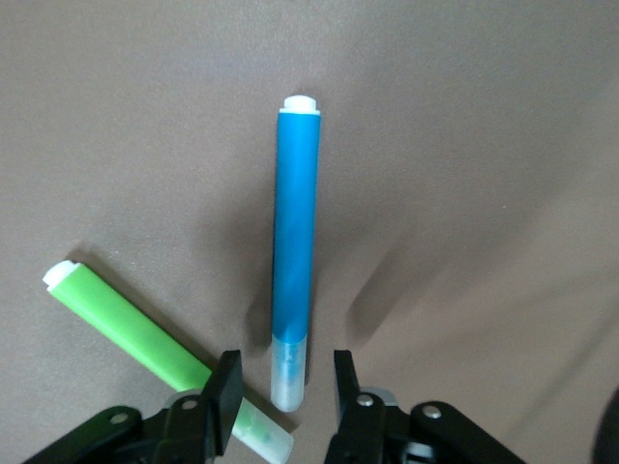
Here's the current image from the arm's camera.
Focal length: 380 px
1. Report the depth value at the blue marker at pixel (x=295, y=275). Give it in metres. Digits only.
0.15
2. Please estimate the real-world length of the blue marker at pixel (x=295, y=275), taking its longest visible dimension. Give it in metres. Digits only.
0.13
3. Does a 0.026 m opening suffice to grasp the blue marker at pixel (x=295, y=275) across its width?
Yes.
